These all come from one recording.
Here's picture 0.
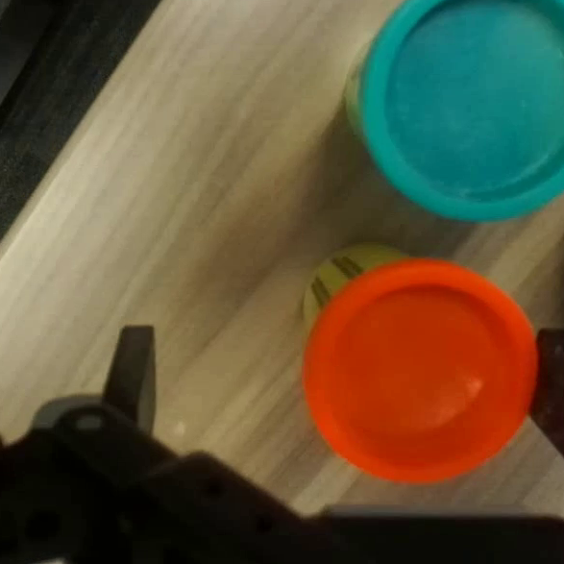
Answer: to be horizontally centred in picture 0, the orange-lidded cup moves left.
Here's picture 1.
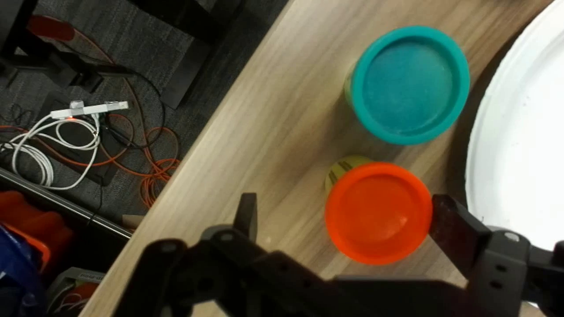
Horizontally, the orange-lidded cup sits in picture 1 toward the right.
